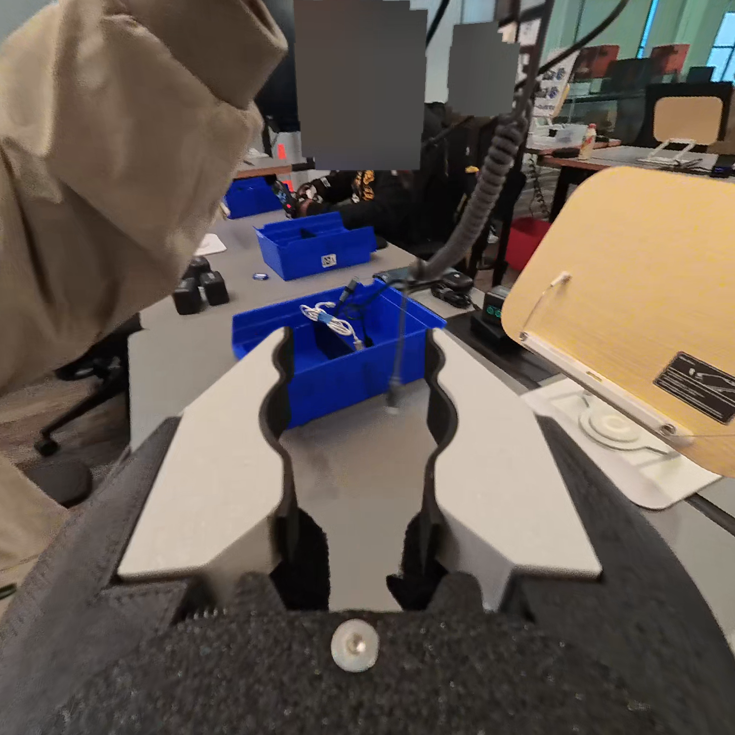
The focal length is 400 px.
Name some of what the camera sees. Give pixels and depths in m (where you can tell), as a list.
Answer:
- grey table (176, 359): 0.747 m
- blue bin (351, 379): 0.577 m
- coiled white usb cable (330, 320)
- white stand (648, 477): 0.488 m
- thin grey cable (400, 348)

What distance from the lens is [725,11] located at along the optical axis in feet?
15.595

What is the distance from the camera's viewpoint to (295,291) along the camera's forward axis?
1.003 m

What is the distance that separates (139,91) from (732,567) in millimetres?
640

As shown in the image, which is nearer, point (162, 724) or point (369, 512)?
point (162, 724)

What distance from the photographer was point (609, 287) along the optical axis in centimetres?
46.2

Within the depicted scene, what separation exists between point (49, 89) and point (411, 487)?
1.540 ft

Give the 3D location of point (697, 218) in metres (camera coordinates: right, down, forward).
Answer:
(0.332, -0.150, 0.406)

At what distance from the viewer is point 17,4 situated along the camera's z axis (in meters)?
3.529

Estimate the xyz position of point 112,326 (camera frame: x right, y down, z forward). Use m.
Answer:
(-0.227, -0.036, 0.353)

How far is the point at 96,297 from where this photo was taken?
1.057ft

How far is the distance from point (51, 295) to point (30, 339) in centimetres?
3.8

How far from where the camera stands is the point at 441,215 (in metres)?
1.485

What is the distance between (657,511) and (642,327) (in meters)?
0.211

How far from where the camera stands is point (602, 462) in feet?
1.671

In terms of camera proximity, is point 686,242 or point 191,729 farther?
point 686,242

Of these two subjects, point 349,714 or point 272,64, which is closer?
point 349,714

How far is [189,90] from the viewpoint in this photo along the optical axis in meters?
0.245
